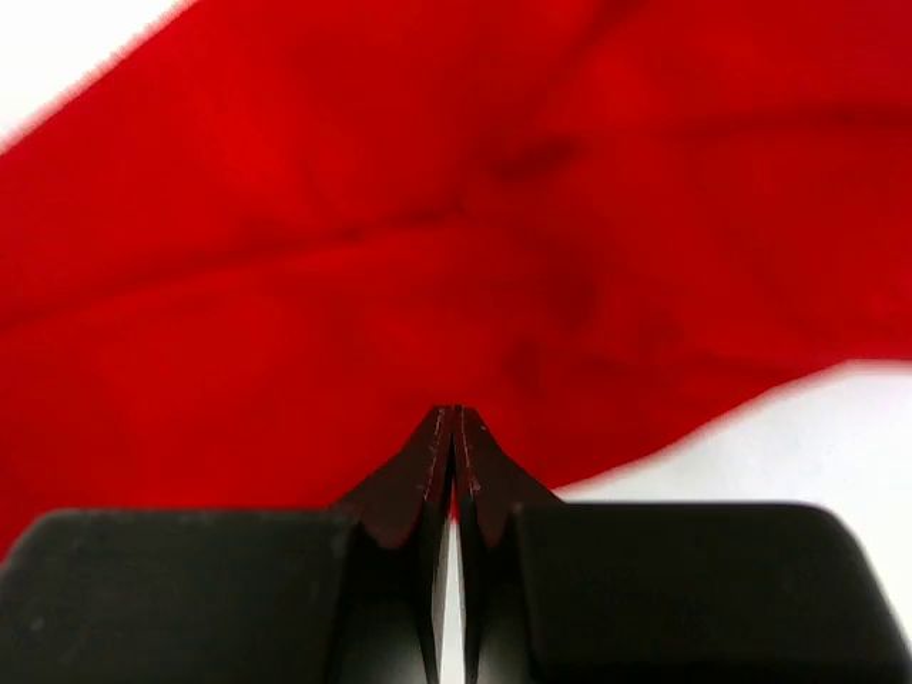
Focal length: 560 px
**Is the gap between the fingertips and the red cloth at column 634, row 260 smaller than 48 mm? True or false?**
false

